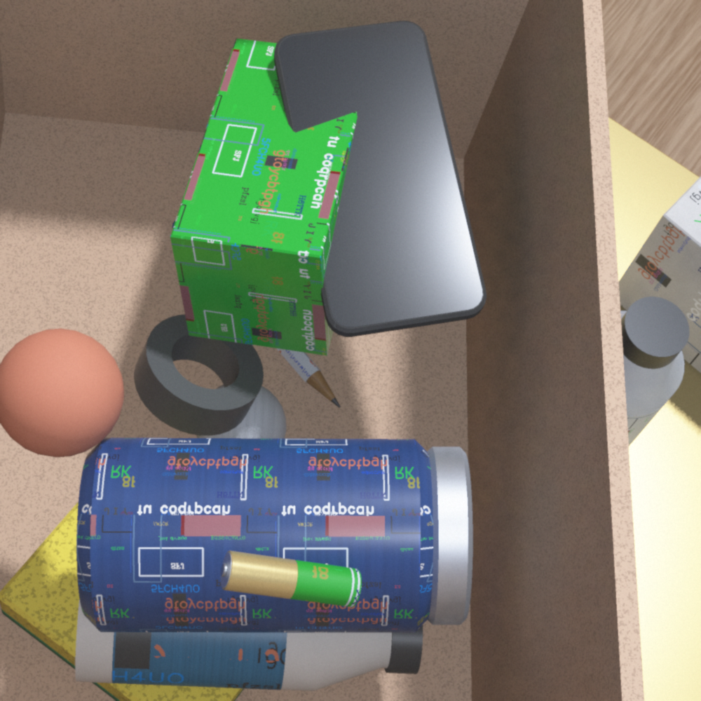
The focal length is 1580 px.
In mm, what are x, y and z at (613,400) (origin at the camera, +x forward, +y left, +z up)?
(560, -94, -18)

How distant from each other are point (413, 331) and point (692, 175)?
0.639 ft

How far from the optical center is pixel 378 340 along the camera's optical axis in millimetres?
801

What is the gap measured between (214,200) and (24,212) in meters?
0.17

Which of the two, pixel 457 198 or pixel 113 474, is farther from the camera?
pixel 457 198

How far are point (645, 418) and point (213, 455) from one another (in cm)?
23.5

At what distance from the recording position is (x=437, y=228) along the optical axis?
67.7 centimetres

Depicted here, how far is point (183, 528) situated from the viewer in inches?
23.14

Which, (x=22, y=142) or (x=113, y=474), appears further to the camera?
(x=22, y=142)

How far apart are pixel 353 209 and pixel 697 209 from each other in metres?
0.19

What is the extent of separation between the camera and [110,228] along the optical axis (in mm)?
804

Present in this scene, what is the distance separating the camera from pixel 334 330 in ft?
2.17

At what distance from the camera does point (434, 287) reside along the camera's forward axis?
2.191 feet

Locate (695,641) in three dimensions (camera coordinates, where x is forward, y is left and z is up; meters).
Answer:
(0.761, -0.166, -0.141)

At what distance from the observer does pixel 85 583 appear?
592 millimetres

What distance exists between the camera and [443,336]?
2.649ft

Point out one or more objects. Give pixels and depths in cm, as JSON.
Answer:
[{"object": "jar", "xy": [275, 508], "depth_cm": 59.0}, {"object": "ball", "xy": [59, 392], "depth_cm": 58.9}]

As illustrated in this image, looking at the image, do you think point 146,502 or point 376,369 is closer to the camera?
point 146,502
